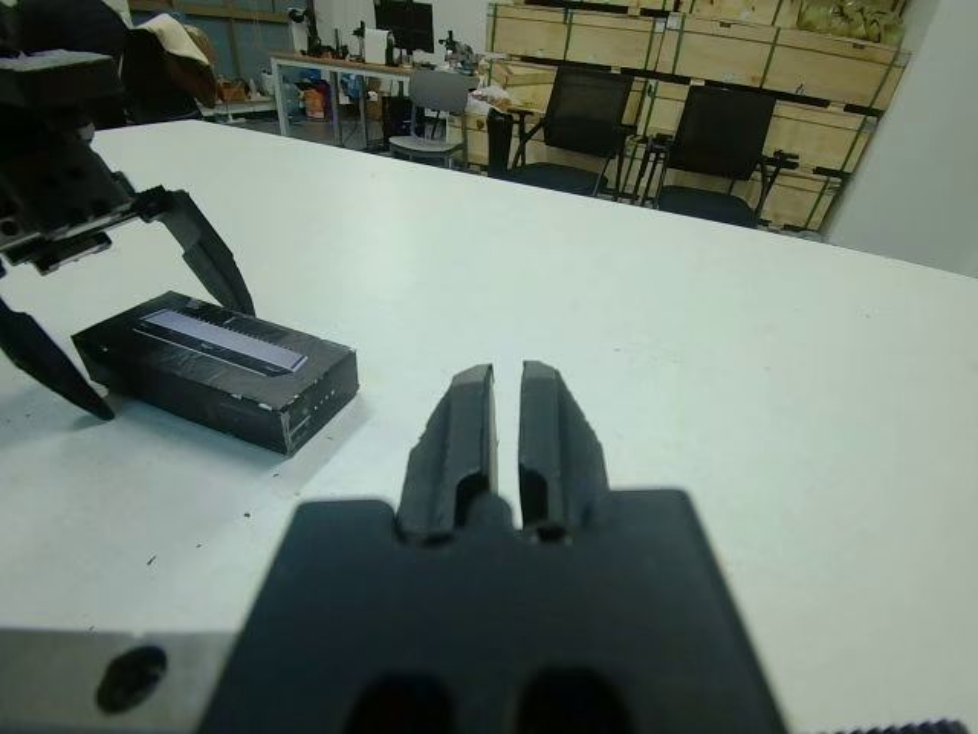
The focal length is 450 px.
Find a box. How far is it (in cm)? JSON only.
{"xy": [214, 369], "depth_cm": 20.7}
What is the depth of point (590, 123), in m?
2.544
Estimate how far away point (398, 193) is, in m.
0.570
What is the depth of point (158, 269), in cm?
33.4
